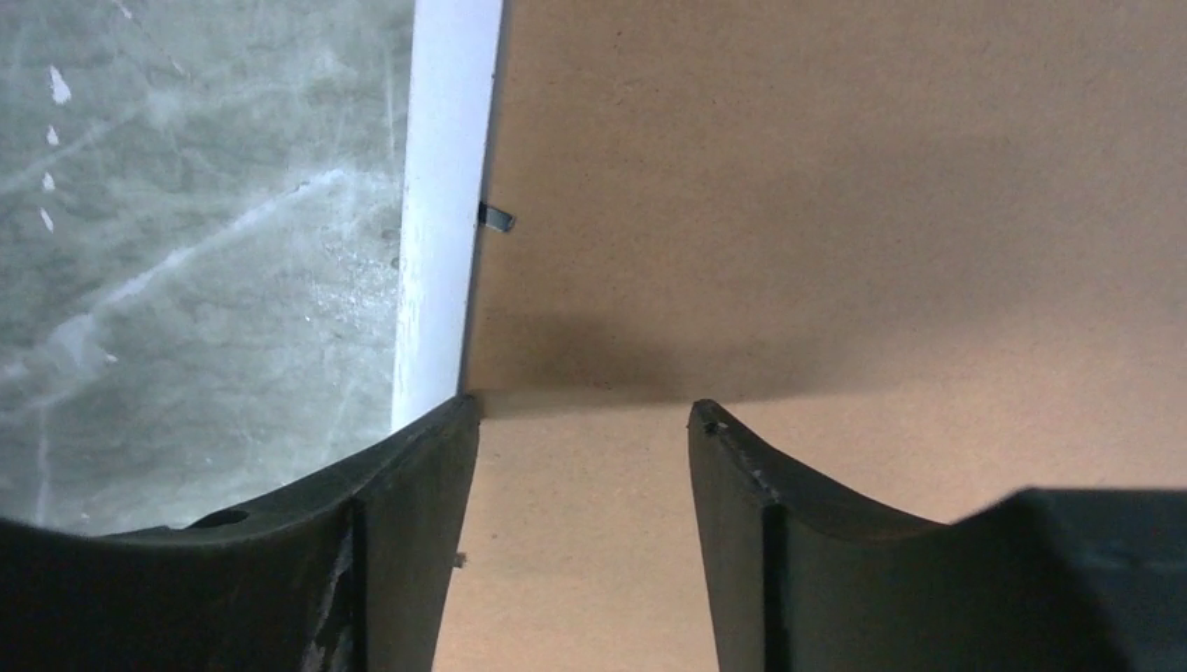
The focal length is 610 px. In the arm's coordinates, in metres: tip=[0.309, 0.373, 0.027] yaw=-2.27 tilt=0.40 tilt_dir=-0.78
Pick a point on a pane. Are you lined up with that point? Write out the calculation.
Pane: pixel (203, 112)
Where the gripper would land: (581, 394)
Offset right in the image ≈ -0.078 m
Offset up in the image ≈ 0.069 m
Image right, in the arm's axes = (cos(yaw), sin(yaw)) = (cos(-2.27), sin(-2.27)) = (-0.644, -0.765)
Image up, in the arm's axes = (-sin(yaw), cos(yaw)) = (0.765, -0.644)
Move = offset right × image right + offset up × image up = -0.078 × (-0.644, -0.765) + 0.069 × (0.765, -0.644) = (0.103, 0.015) m
Goal = tip + move = (0.309, 0.373) + (0.103, 0.015) = (0.412, 0.388) m
Length of the move = √(0.103² + 0.015²) = 0.104 m
Lined up (within 0.02 m)? 0.104 ≥ 0.02, so no
